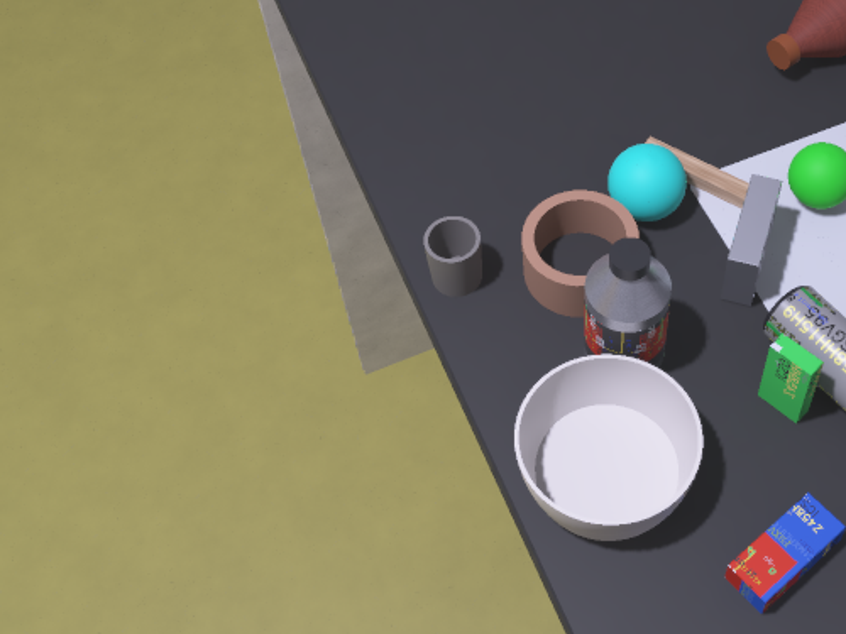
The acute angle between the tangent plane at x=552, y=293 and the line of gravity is 0°.
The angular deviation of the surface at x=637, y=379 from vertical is 9°.
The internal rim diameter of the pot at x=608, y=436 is 0.131 m.
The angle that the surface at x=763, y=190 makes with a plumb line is 90°.
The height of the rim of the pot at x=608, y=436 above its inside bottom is 0.056 m.
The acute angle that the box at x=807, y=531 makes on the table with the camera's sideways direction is 39°.
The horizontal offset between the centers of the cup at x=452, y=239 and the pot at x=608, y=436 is 0.218 m.
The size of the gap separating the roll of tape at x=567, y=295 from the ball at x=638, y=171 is 0.007 m.
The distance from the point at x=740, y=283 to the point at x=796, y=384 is 0.111 m.
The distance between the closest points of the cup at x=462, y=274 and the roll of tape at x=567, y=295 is 0.034 m.
